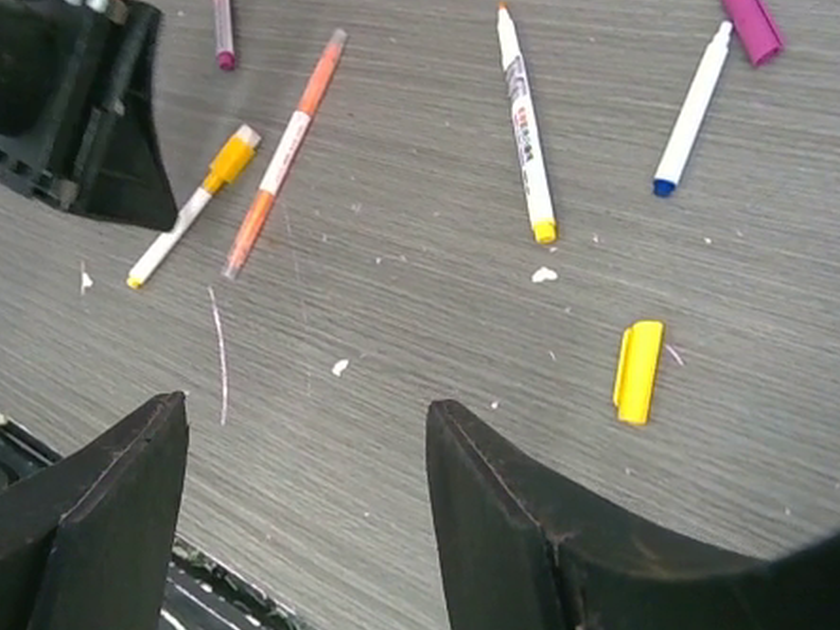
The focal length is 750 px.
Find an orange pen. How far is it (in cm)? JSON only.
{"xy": [284, 154], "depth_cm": 41.2}
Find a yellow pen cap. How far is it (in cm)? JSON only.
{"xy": [642, 339], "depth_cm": 30.1}
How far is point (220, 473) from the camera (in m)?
0.39
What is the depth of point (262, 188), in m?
0.41
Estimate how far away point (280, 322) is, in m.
0.39
